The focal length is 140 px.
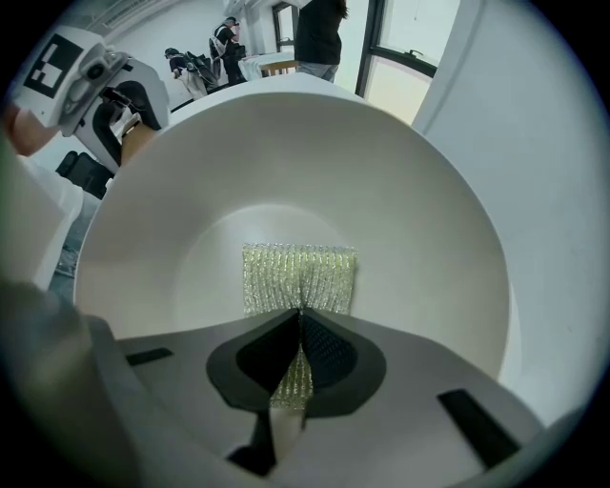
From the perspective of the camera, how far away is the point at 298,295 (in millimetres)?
122

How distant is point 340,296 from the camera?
0.394 ft

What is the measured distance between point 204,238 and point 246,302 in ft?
0.281

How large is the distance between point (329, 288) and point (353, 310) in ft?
0.100

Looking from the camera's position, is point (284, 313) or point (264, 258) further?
point (264, 258)

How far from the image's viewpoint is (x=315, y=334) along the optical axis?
0.086m

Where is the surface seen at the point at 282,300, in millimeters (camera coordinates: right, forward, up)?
(-19, 122, -54)

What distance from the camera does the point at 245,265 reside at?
0.126 metres

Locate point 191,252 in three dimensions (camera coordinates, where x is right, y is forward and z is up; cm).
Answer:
(-13.1, 14.2, -1.3)

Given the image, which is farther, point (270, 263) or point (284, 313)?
point (270, 263)

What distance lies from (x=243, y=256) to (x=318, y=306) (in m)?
0.081

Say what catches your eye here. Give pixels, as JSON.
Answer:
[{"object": "yellow-green mesh scrubber", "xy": [300, 276]}, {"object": "pan", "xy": [285, 192]}]

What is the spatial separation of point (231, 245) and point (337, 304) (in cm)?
11.7

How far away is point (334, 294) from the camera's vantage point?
0.121 m

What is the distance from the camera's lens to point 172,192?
0.125 m

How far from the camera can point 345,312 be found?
11.8 cm

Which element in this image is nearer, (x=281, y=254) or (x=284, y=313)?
(x=284, y=313)

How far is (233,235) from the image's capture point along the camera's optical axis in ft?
0.453
